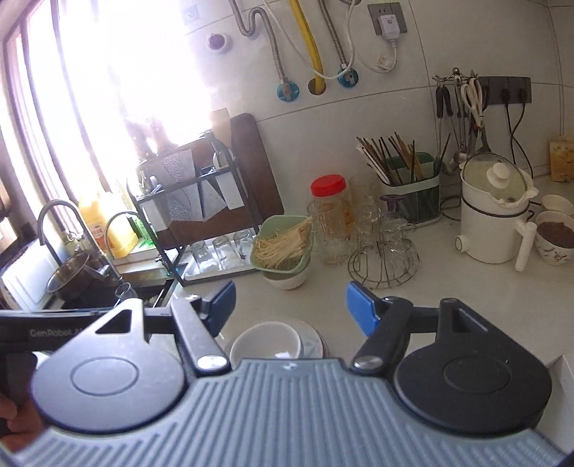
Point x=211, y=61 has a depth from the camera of 585 mm.
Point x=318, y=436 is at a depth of 35 mm.
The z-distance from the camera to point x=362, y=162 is 699 mm.
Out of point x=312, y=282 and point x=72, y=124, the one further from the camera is point x=72, y=124.
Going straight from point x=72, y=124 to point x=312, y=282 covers 1117 mm.
